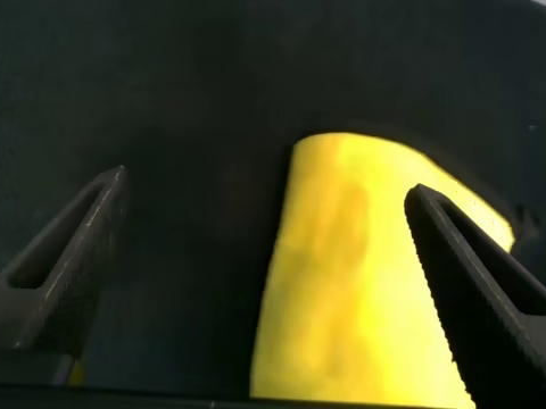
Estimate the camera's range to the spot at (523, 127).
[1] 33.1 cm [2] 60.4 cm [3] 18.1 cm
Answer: 1
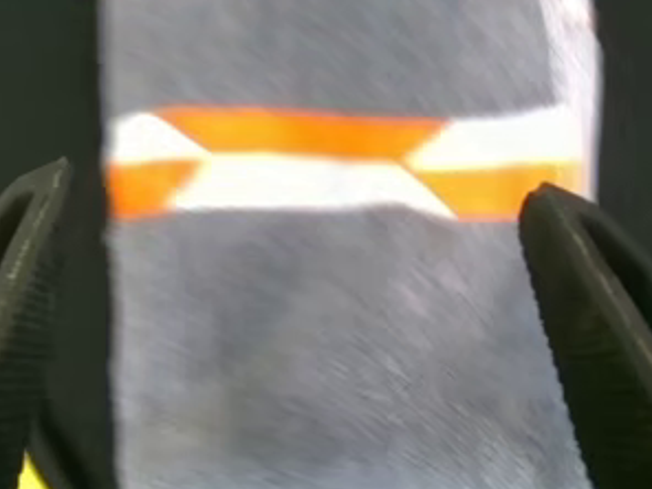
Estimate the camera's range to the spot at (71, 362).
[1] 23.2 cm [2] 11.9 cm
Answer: 1
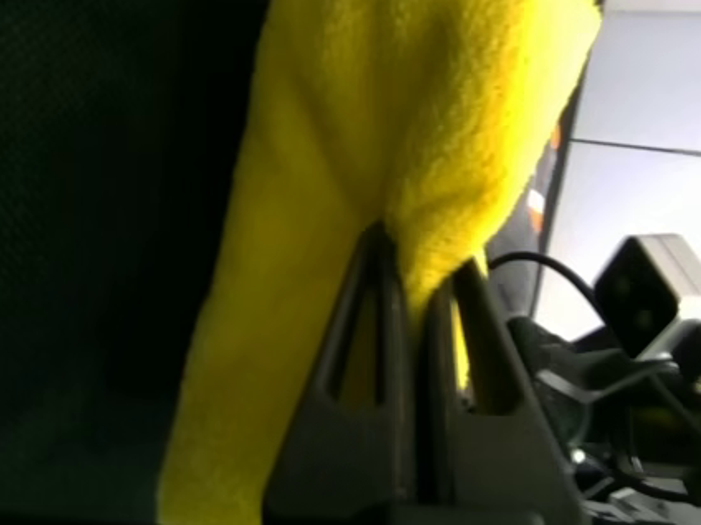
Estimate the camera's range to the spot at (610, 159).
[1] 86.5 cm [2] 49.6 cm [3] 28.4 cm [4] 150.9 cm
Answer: 1
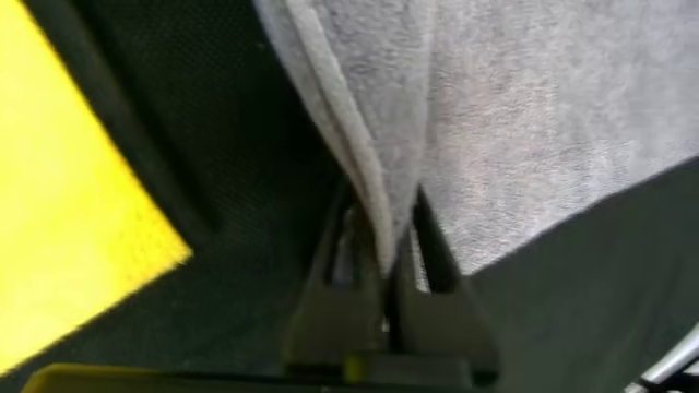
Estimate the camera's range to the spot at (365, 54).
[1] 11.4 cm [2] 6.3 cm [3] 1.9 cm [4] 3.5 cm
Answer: 1
